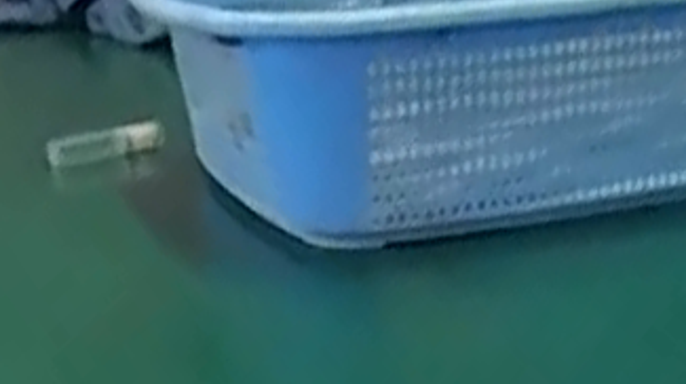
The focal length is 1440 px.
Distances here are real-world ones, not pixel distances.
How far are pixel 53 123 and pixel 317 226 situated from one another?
2.158 ft

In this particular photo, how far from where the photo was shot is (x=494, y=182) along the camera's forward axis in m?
0.52

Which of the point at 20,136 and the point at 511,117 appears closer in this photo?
the point at 511,117

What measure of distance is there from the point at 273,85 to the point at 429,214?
0.236 feet

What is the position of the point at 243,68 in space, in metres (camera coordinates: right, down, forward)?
(-0.035, -0.044, 0.526)

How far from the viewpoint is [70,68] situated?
1134 millimetres

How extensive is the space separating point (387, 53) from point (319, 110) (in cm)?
4.0

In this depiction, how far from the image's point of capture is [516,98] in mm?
510

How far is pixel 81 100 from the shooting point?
1.13 metres

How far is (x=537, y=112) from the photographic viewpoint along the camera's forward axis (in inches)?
20.28

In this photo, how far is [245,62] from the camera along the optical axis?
523 mm

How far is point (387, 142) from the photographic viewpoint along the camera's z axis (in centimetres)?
50.5

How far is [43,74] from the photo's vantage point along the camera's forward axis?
1148 mm

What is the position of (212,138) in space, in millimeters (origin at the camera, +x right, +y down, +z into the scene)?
(-53, -22, 593)

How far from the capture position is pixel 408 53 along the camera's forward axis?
48.4 centimetres

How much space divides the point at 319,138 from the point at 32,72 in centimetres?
68.4

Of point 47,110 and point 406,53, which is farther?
point 47,110

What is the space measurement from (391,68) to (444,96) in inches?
1.04

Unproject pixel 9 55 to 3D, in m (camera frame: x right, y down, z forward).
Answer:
(-0.262, -0.107, 1.168)

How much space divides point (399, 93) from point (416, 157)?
27mm
